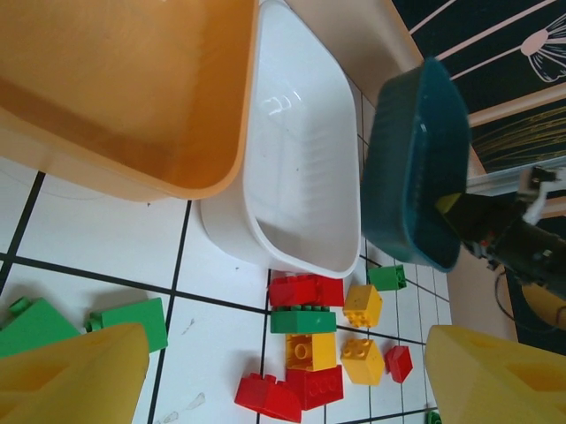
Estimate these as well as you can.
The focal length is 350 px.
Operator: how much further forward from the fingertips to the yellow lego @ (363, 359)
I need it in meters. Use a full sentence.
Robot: The along-axis distance from the fingertips to the yellow lego @ (363, 359) works out to 0.200 m.
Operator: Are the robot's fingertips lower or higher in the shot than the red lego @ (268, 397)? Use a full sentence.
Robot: In the shot, the robot's fingertips appear higher than the red lego @ (268, 397).
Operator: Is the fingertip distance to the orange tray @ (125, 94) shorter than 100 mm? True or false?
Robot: false
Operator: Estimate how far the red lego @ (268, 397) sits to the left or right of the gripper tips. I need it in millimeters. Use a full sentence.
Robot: The lateral offset of the red lego @ (268, 397) from the gripper fingertips is 12 mm left.
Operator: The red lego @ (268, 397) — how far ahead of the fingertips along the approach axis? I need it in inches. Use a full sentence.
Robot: The forward distance from the fingertips along the approach axis to the red lego @ (268, 397) is 4.0 in.
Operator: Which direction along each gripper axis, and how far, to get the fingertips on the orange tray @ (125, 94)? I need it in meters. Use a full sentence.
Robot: In the end effector's own frame, reaching the orange tray @ (125, 94) takes a move of 0.113 m left, 0.039 m up and 0.188 m forward.
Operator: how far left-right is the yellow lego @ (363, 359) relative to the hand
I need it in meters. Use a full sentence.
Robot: The lateral move that lines the hand up with the yellow lego @ (363, 359) is 0.086 m right.
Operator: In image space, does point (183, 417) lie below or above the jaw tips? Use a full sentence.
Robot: Point (183, 417) appears below the jaw tips in the frame.
